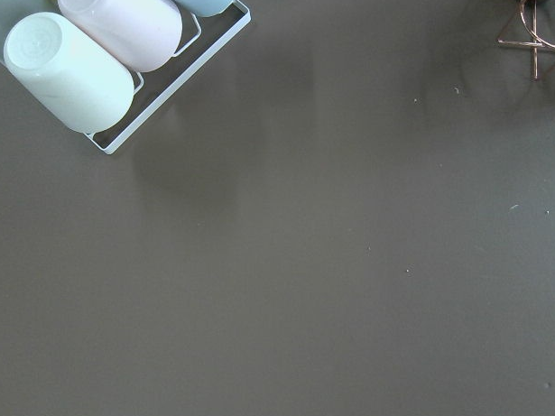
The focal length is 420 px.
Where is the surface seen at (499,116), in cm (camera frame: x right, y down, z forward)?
(23.5, -9.7, 44.5)

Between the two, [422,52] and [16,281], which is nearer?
[16,281]

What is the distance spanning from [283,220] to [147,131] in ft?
0.597

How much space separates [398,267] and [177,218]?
0.231 metres

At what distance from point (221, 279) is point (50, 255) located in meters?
0.184

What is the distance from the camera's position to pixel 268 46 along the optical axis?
0.479m

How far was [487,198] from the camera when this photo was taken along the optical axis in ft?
1.399

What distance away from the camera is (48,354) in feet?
1.371

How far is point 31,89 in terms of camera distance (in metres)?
0.330

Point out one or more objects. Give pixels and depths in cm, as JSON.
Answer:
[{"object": "bench", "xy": [303, 288], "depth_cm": 41.8}]

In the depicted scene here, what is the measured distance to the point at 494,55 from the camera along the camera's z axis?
46.0cm

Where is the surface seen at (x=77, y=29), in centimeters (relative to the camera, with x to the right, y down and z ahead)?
(-15.6, -13.9, 32.5)

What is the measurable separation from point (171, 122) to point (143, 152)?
46 millimetres

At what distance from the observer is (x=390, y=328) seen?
1.329ft

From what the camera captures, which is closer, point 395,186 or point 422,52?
point 395,186

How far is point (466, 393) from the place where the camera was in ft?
1.274

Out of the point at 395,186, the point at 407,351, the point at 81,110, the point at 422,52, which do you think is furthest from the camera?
the point at 422,52

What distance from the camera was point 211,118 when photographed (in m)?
0.463
